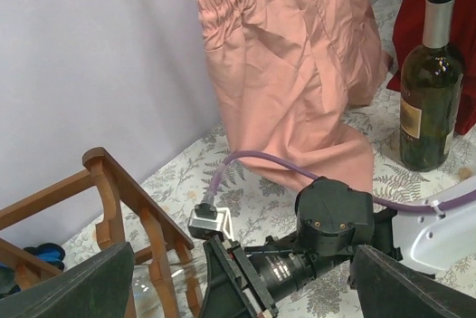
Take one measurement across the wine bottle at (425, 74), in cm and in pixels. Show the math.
Actual span ≈ 7.0 cm
Endpoints: (401, 74), (461, 76)
Span in the image = √((461 − 401)² + (76 − 74)²) = 60 px
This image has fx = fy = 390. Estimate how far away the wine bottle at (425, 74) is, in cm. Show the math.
Depth = focal length × actual span ÷ span in the image = 390 × 7.0 ÷ 60 = 45.5 cm
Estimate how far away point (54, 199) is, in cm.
49.9
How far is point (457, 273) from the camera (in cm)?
53.0
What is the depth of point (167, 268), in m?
0.517
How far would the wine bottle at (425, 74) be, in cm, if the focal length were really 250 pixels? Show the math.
Depth = focal length × actual span ÷ span in the image = 250 × 7.0 ÷ 60 = 29.2 cm
